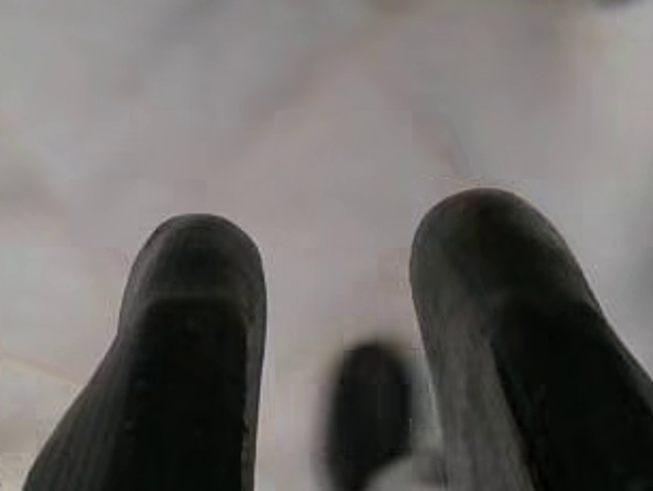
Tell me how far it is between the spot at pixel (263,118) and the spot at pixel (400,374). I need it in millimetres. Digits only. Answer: 220
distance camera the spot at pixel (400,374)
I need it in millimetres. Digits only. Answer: 614
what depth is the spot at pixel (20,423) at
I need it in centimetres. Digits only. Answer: 63.3
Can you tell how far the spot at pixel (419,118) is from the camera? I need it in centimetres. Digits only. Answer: 66.2
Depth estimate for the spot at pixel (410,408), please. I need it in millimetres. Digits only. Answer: 595
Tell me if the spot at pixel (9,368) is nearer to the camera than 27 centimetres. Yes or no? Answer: No.
